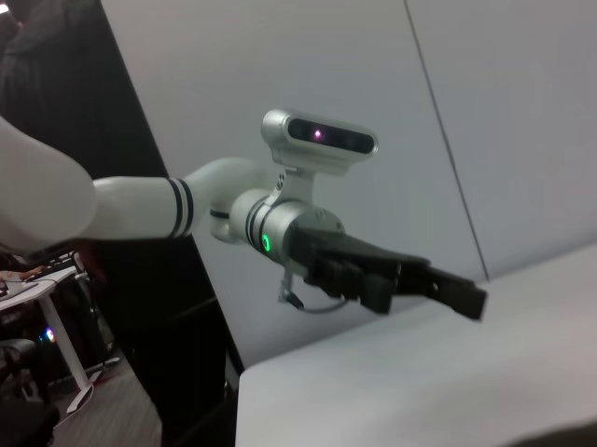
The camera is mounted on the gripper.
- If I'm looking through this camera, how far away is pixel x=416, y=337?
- approx. 75.3 cm
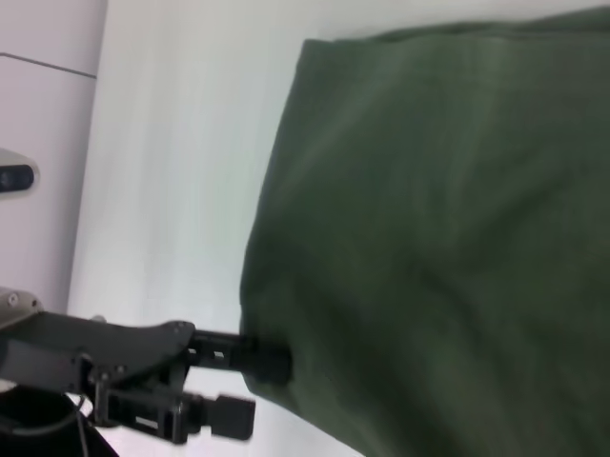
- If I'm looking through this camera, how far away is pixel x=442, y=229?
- approx. 29.7 cm
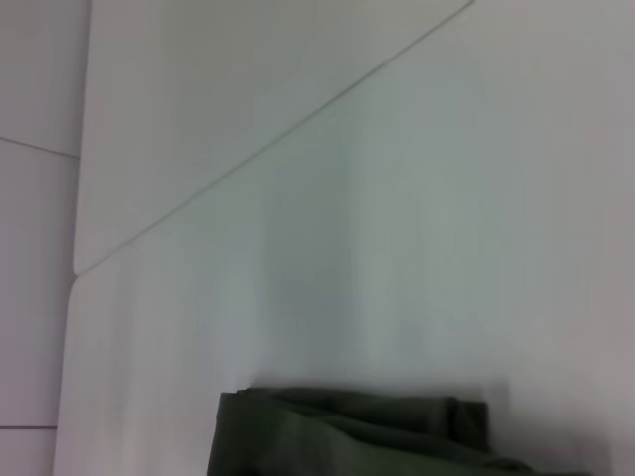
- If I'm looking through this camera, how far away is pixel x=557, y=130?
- approx. 29.6 cm
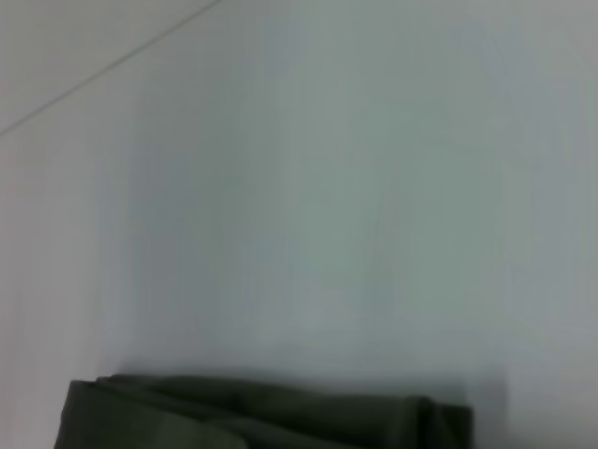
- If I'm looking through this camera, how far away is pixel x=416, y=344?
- approx. 26.9 cm
